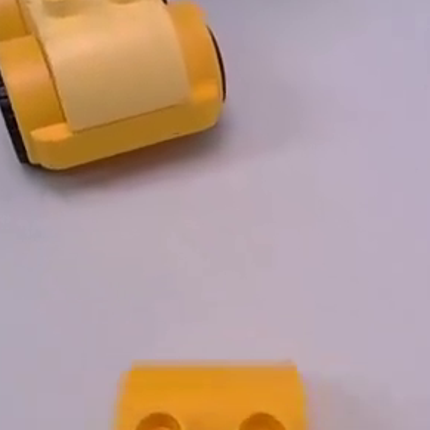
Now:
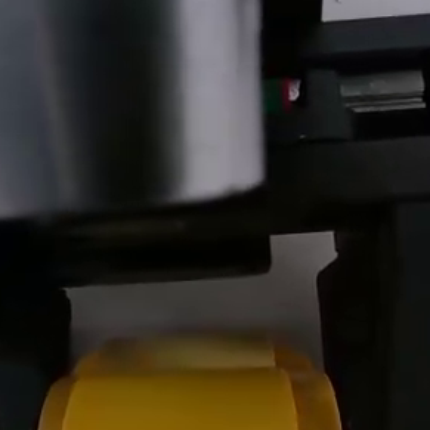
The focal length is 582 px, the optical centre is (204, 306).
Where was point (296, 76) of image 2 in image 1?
out of view
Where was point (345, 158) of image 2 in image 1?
out of view
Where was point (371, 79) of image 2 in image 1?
out of view
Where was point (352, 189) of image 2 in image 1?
out of view
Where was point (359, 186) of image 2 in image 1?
out of view
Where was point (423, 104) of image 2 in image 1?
out of view
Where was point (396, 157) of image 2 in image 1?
out of view
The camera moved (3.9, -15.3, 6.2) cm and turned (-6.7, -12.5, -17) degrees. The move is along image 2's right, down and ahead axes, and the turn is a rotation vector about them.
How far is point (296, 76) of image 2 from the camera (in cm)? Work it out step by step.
Match in image 1: out of view, so can't triangulate
Depth by eye ≈ 9.0 cm
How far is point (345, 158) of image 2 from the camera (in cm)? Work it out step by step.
Match in image 1: out of view, so can't triangulate
Depth by eye ≈ 8.1 cm
